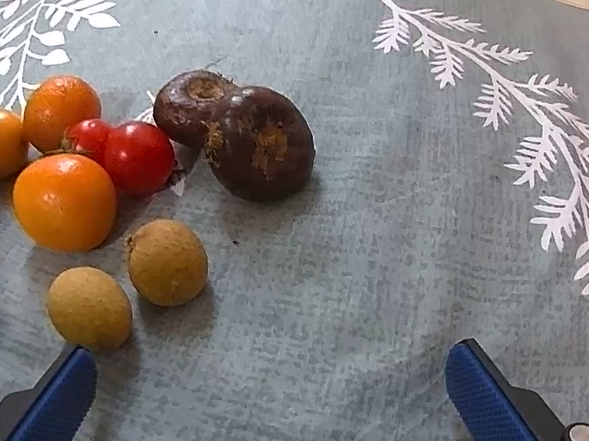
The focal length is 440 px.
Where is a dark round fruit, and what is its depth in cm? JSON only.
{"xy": [259, 152], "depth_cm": 15.2}
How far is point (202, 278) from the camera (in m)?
0.135
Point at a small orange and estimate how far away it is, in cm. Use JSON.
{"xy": [63, 197], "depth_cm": 14.0}
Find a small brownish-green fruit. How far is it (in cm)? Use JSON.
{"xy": [166, 251], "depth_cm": 13.0}
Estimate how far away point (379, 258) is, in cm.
14.4
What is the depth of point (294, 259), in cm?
14.7
